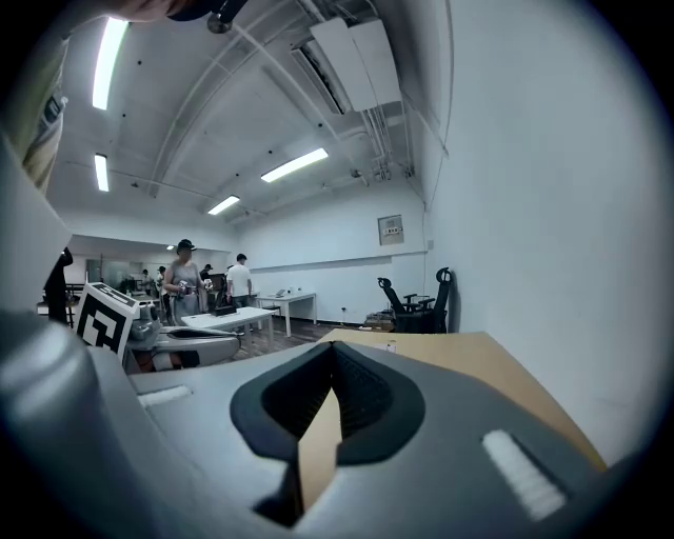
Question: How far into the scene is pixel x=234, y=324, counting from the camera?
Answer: 49.5 in, roughly.

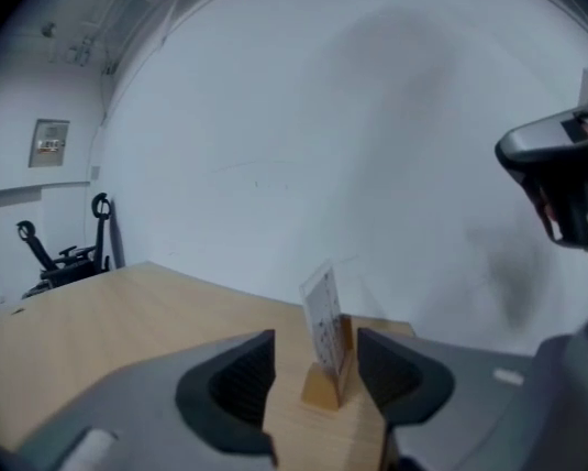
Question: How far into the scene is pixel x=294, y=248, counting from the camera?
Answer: 13.3 in, roughly.

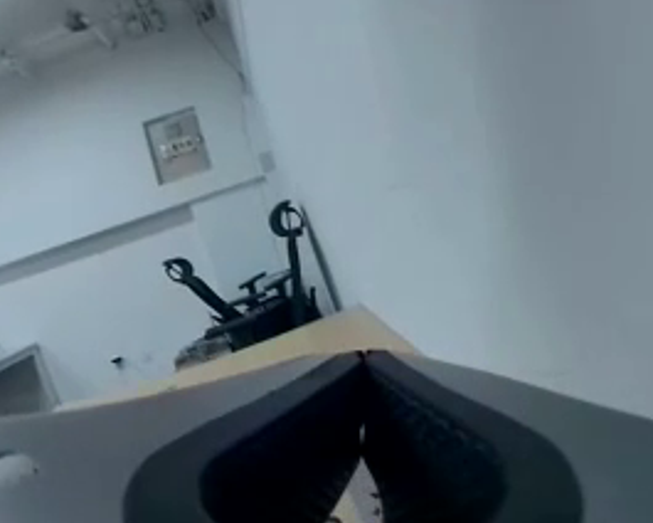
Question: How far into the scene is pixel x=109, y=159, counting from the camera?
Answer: 108.1 in, roughly.

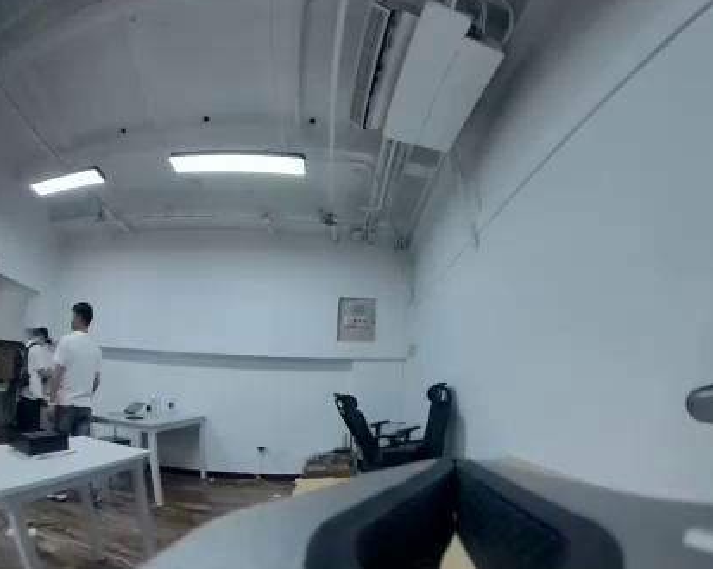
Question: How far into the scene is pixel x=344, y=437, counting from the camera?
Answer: 107.4 in, roughly.

